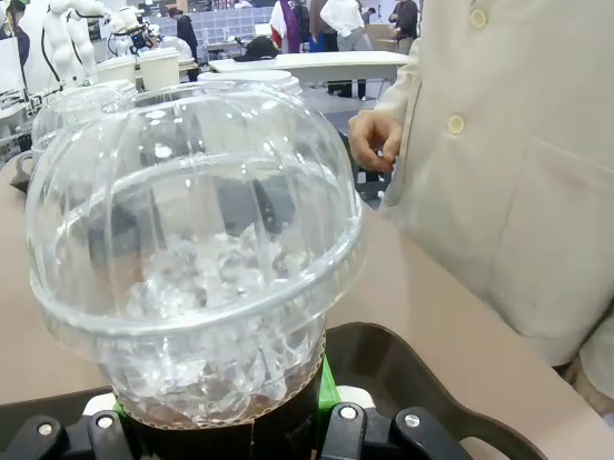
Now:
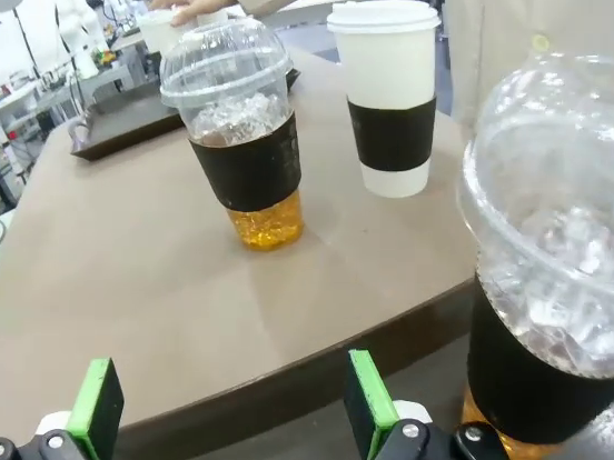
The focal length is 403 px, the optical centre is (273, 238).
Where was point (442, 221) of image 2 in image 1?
hidden
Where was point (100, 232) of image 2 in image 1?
[6, 262]
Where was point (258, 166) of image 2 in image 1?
hidden
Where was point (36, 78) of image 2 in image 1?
[25, 100]
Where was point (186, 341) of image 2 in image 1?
[27, 366]
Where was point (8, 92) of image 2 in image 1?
out of view
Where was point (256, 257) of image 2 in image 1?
hidden
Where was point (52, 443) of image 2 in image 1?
on the gripper
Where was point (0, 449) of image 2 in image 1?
on the gripper
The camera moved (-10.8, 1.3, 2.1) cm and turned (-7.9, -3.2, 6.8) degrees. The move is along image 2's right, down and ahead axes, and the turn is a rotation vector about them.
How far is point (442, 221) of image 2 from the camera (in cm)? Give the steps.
Same point in image 1: hidden, so can't triangulate
Depth by eye: about 31.3 cm
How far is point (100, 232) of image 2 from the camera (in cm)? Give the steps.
Same point in image 1: (6, 262)
Lens distortion: too large to triangulate
Depth by eye: about 41.1 cm
